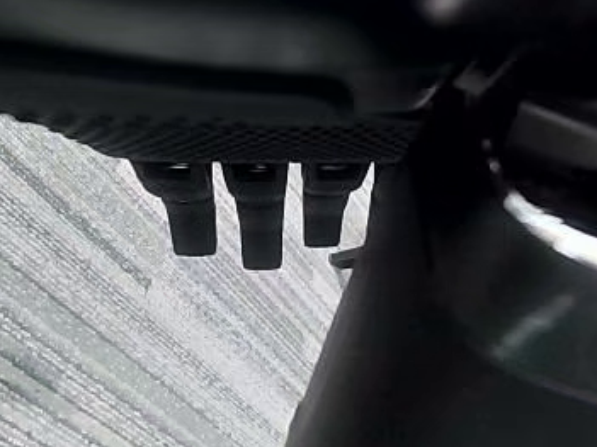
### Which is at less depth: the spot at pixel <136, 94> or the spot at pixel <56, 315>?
The spot at pixel <136, 94>.

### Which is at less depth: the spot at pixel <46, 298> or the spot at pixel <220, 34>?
The spot at pixel <220, 34>.

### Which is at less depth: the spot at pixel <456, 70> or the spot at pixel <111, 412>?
The spot at pixel <456, 70>.

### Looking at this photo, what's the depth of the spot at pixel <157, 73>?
0.060 m.

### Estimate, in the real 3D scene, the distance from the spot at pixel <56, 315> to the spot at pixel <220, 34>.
0.305 m.

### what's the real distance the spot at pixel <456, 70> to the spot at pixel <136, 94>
0.038 m.

